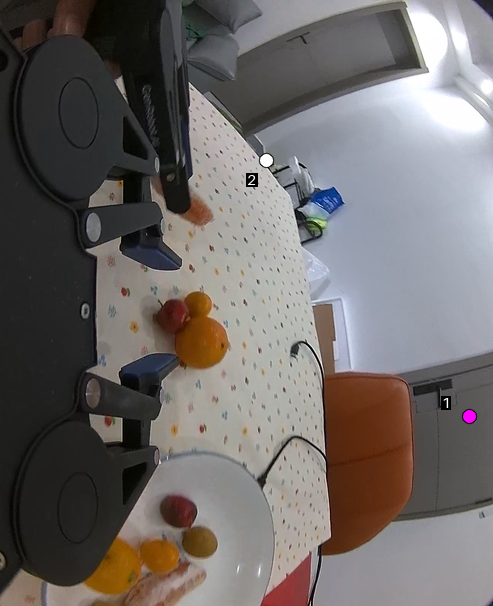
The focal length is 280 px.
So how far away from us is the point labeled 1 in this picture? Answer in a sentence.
The distance from the camera to the point labeled 1 comes out to 107.1 centimeters.
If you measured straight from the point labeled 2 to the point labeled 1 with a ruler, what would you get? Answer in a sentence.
The real-world distance between the point labeled 2 and the point labeled 1 is approximately 227.7 centimeters.
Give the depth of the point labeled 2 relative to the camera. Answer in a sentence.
The z-distance from the camera to the point labeled 2 is 205.5 centimeters.
